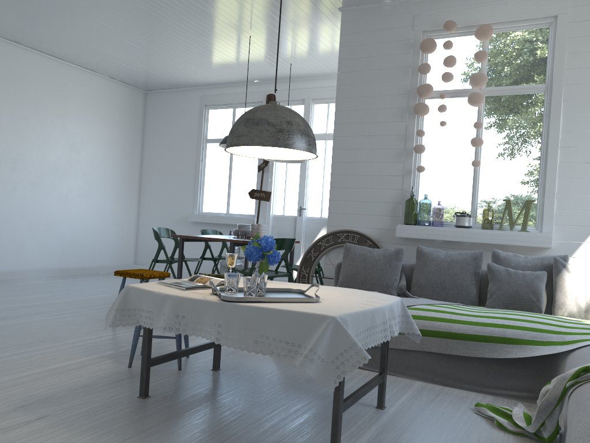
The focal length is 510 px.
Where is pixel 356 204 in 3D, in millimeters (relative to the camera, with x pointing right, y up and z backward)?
(701, 297, -5782)

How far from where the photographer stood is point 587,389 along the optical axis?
2.45 m

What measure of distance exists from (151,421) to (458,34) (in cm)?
473

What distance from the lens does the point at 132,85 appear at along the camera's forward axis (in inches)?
394

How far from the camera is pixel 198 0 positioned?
19.4ft

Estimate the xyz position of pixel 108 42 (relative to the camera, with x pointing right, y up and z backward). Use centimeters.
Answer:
(-278, 280, -760)

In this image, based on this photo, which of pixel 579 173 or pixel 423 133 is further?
pixel 423 133

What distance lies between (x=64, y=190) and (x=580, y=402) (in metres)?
8.52

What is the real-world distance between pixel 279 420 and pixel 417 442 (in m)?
0.78

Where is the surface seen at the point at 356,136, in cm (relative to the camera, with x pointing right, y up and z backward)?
(70, 107, -581)

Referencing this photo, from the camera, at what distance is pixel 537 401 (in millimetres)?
2839

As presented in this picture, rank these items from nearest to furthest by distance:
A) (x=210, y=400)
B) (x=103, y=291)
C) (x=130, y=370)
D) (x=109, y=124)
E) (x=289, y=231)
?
(x=210, y=400) → (x=130, y=370) → (x=103, y=291) → (x=289, y=231) → (x=109, y=124)

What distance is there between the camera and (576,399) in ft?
8.00

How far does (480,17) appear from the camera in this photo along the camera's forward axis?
5.21 metres

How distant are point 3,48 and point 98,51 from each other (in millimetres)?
1362

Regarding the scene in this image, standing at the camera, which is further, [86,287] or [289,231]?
[289,231]

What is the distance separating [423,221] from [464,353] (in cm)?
843

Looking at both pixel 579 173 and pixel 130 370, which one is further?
pixel 579 173

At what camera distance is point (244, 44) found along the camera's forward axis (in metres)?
7.31

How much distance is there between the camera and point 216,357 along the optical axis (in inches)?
152

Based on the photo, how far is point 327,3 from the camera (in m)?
5.78

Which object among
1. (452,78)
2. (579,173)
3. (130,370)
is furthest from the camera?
(452,78)

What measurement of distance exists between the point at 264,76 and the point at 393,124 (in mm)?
3901
